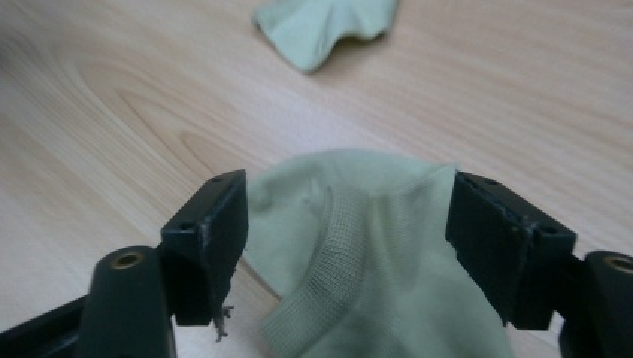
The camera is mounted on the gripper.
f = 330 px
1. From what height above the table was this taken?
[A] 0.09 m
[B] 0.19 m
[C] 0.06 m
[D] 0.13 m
[D]
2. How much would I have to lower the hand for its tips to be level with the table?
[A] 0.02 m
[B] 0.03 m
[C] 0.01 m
[B]
